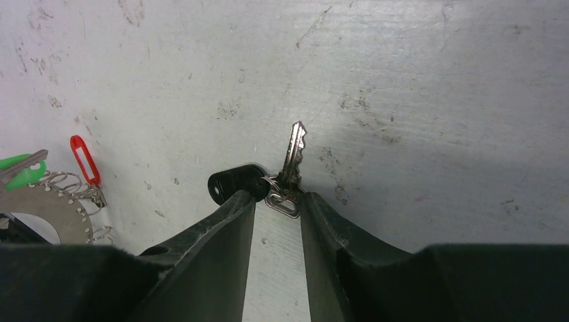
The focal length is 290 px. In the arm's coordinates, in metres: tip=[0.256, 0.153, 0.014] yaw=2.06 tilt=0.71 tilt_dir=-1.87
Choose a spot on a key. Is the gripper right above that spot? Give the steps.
Key: pixel (285, 192)
Going straight down, the gripper lands at: (284, 189)
Offset right in the image ≈ 0.000 m
Offset up in the image ≈ -0.001 m
Image right, in the arm's axes = (cos(yaw), sin(yaw)) = (cos(2.06), sin(2.06)) = (-0.470, 0.883)
Image up, in the arm's axes = (-sin(yaw), cos(yaw)) = (-0.883, -0.470)
Move = offset right * image right + offset up * image up = 0.000 * (-0.470, 0.883) + (-0.001) * (-0.883, -0.470) = (0.001, 0.000) m
Goal = tip + move = (0.256, 0.153) + (0.001, 0.000) = (0.257, 0.153) m
Length of the move = sqrt(0.001^2 + 0.000^2) = 0.001 m
Lined up (within 0.02 m)? 0.001 < 0.02, so yes
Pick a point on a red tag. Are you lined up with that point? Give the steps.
Red tag: pixel (80, 150)
Going straight down, the gripper lands at: (284, 189)
Offset right in the image ≈ -0.218 m
Offset up in the image ≈ -0.020 m, ignoring height (the point only appears above the landing spot because of the viewpoint)
Image right, in the arm's axes = (cos(yaw), sin(yaw)) = (cos(2.06), sin(2.06)) = (-0.470, 0.883)
Image up, in the arm's axes = (-sin(yaw), cos(yaw)) = (-0.883, -0.470)
Move = offset right * image right + offset up * image up = -0.218 * (-0.470, 0.883) + (-0.020) * (-0.883, -0.470) = (0.120, -0.183) m
Goal = tip + move = (0.256, 0.153) + (0.120, -0.183) = (0.376, -0.030) m
Length of the move = sqrt(0.120^2 + (-0.183)^2) = 0.219 m
Lined up (within 0.02 m)? 0.219 >= 0.02, so no
